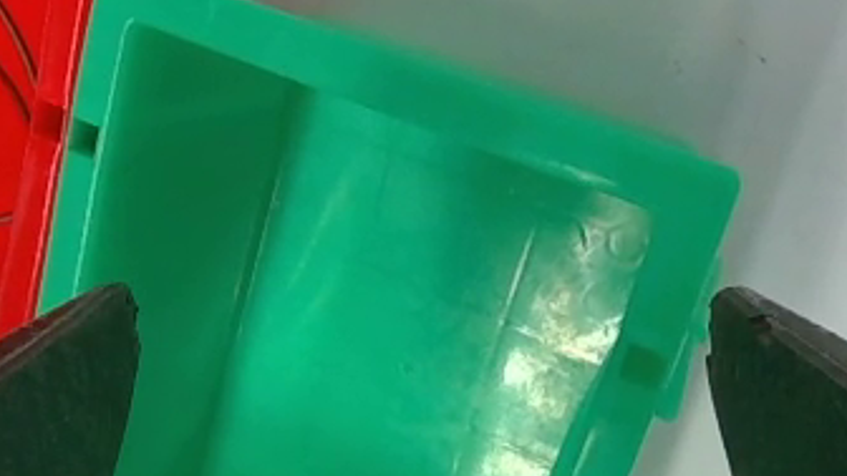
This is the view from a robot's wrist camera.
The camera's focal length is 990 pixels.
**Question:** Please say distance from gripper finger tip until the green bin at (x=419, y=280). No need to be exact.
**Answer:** Roughly 10 cm

